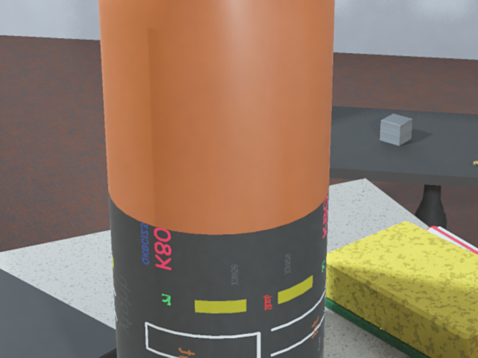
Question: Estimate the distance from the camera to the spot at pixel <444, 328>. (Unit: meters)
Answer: Somewhere near 0.616 m.

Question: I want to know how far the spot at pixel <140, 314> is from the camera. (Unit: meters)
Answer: Looks like 0.469 m.

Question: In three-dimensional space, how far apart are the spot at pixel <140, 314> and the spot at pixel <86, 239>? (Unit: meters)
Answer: Roughly 0.305 m.

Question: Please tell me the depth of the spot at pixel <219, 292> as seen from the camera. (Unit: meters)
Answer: About 0.451 m from the camera.

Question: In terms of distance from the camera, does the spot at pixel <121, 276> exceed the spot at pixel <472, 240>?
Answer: No

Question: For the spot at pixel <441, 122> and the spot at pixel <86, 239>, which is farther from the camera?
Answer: I'd go with the spot at pixel <441, 122>.

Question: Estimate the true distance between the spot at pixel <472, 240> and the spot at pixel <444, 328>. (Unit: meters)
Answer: Around 1.831 m.

